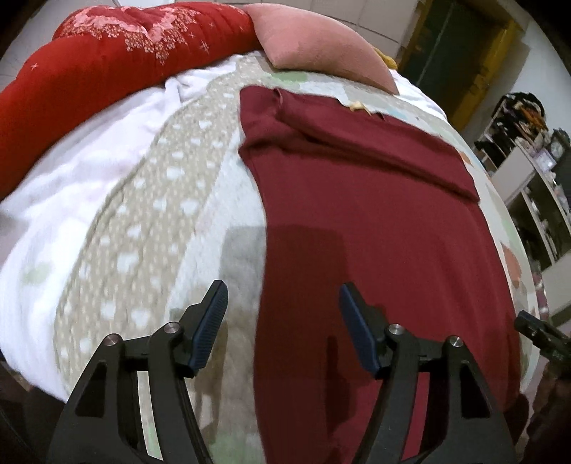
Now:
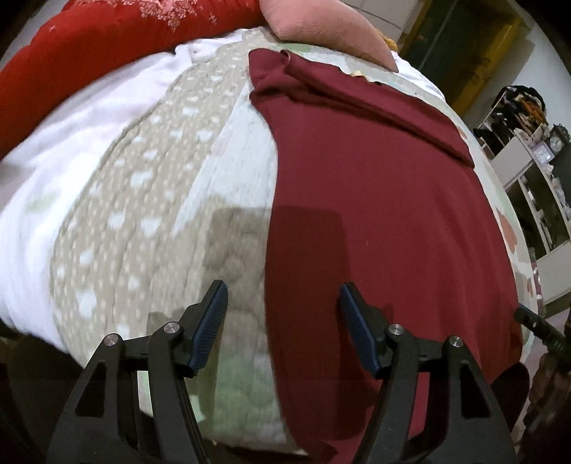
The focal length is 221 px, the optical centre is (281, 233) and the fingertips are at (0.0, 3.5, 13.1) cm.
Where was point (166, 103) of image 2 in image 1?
[150, 161]
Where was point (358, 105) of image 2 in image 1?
[357, 151]
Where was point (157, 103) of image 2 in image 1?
[140, 161]
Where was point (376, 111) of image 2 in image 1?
[378, 157]
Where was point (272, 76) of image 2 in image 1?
[263, 123]
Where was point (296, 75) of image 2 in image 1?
[289, 122]
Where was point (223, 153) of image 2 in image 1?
[208, 232]
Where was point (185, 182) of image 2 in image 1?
[170, 268]
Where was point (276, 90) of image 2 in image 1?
[266, 142]
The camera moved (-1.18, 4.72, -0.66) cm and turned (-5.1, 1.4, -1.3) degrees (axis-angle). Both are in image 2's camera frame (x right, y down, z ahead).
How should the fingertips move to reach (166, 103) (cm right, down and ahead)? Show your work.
In image 1: (150, 161)
Lens distortion: too large to triangulate
Depth ≈ 18.8 cm
Right of the camera ≈ -12.8 cm
Down from the camera ≈ -14.3 cm
From the fingertips = (right, down, depth) - fingertips = (-12.8, -14.3, 18.8) - (0.0, 3.5, 13.1) = (-12.8, -17.8, 5.7) cm
Between the fingers? no
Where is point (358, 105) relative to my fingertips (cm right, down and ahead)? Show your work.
In image 1: (357, 151)
Lens distortion: too large to triangulate
Depth ≈ 22.5 cm
Right of the camera ≈ 9.3 cm
Down from the camera ≈ -15.6 cm
From the fingertips = (right, down, depth) - fingertips = (9.3, -15.6, 22.5) - (0.0, 3.5, 13.1) = (9.3, -19.1, 9.4) cm
Between the fingers? no
